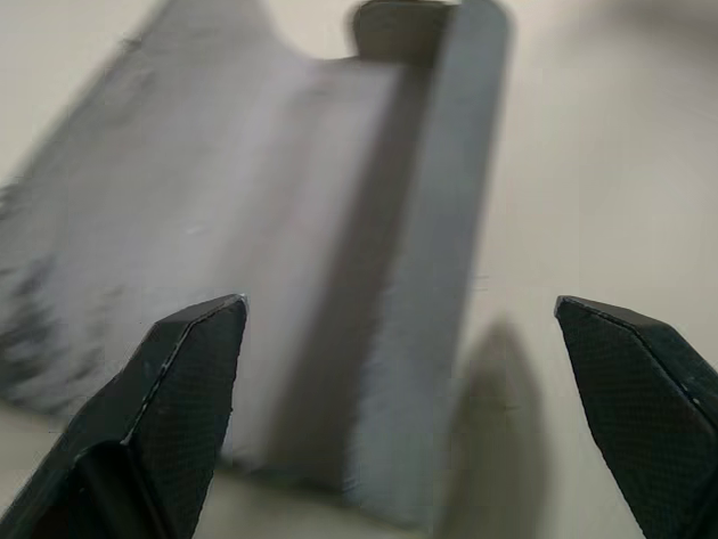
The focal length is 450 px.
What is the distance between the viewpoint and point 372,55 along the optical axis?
170 mm

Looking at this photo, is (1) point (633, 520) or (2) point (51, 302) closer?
(1) point (633, 520)

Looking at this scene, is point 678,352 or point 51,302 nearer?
point 678,352

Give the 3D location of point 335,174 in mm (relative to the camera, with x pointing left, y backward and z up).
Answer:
(7, -144, 30)

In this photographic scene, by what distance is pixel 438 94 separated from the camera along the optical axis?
0.119 metres

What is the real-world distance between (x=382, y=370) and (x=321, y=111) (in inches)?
4.20

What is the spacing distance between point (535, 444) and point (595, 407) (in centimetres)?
1.9

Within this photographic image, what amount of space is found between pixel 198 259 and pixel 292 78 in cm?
8.1

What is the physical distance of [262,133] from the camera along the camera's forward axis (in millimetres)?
155

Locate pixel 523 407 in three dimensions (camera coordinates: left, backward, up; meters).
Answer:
(-0.037, -0.101, -0.031)

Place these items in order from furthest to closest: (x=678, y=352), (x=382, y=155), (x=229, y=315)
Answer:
(x=382, y=155)
(x=229, y=315)
(x=678, y=352)

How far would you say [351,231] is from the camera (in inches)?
5.21

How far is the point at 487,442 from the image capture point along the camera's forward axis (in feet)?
0.321

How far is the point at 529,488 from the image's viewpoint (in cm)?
9.2

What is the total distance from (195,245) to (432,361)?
0.080m

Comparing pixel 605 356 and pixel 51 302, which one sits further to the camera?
pixel 51 302

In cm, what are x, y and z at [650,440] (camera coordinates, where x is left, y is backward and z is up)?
(-4.5, -6.8, -2.6)

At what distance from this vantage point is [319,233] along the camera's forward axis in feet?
0.438

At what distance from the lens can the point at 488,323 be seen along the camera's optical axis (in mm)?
109

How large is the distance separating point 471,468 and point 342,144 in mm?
105

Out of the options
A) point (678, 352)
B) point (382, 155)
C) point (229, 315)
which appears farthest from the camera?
point (382, 155)

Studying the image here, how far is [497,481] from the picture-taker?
9.4 cm

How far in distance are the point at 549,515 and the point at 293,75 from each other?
0.522 feet
